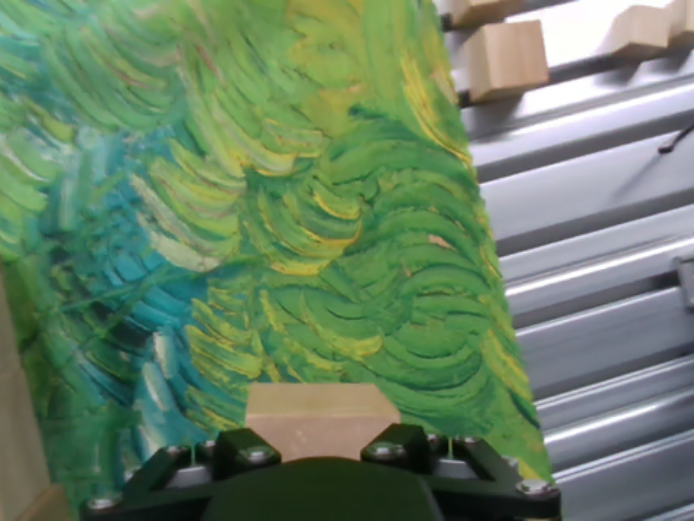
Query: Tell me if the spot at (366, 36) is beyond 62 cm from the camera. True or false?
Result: false
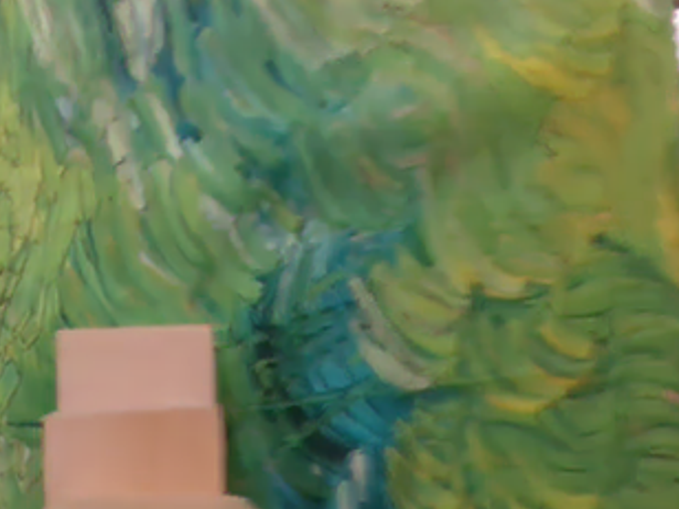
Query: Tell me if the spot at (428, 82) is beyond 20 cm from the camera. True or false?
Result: true
